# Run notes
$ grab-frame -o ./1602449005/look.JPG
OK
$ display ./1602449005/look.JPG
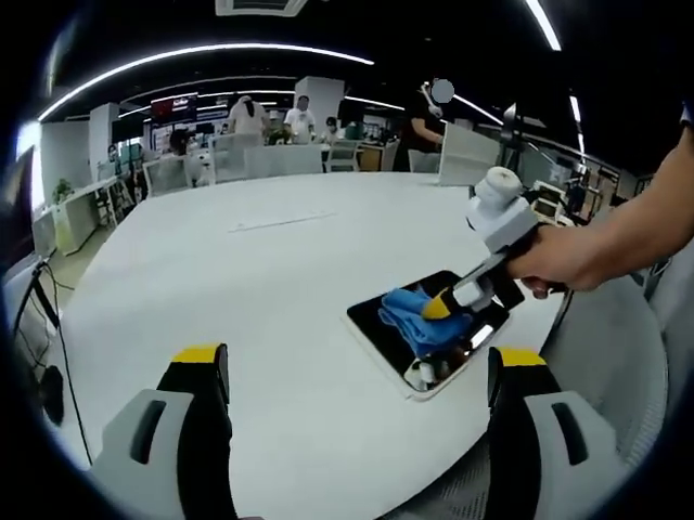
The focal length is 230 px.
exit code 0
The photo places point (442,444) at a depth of 6 in.
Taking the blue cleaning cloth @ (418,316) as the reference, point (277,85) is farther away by 149 in.
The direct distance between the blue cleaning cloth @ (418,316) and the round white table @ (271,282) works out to 10 in.
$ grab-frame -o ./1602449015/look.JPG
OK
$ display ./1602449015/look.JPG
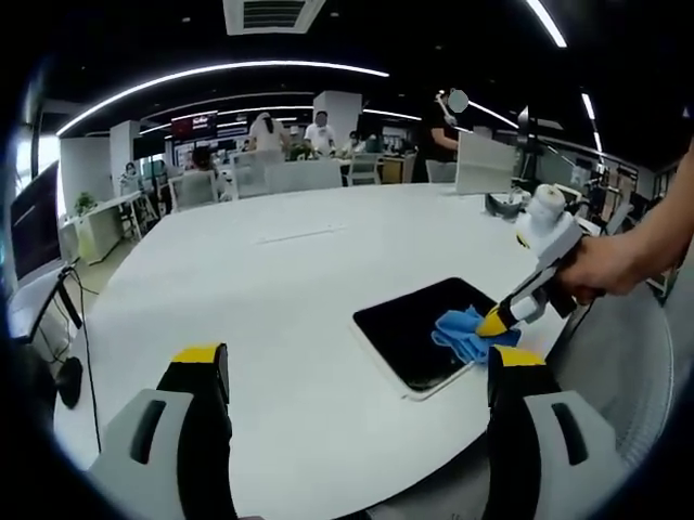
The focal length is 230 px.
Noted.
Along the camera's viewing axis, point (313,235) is 25 in out.
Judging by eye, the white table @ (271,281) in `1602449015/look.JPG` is 17 in from the camera.
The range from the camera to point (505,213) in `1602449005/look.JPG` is 7 in.
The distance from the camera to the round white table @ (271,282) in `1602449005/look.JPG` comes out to 15 in.
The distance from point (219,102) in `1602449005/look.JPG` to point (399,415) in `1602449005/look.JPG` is 233 in.
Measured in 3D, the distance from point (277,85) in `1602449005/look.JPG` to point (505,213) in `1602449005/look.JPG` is 234 in.
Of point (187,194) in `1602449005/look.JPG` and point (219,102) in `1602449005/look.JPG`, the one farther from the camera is point (219,102) in `1602449005/look.JPG`.
